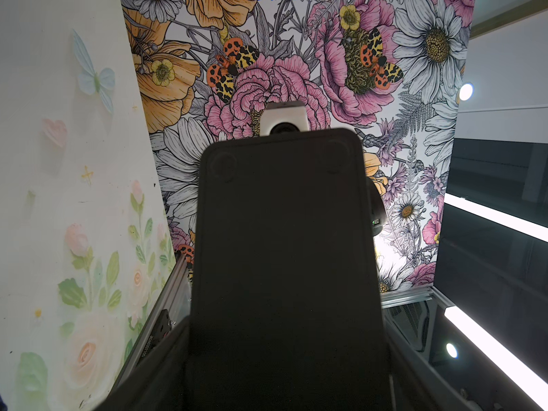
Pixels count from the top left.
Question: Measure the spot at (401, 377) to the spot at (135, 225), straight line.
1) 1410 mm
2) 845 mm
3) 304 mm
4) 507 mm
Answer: 4)

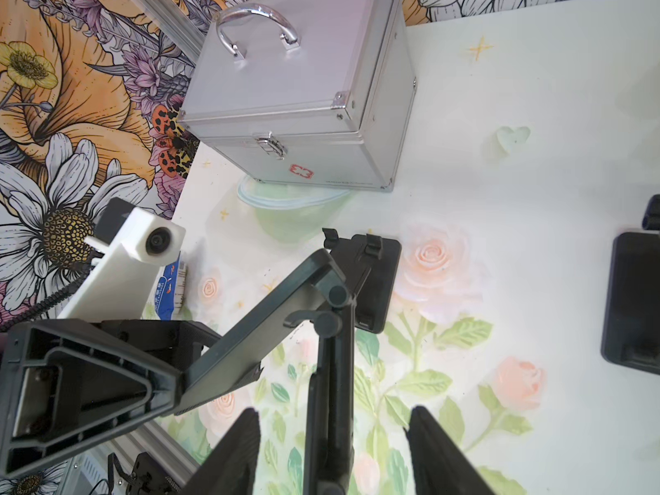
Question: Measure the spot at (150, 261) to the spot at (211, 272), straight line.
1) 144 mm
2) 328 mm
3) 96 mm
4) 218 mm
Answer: 2)

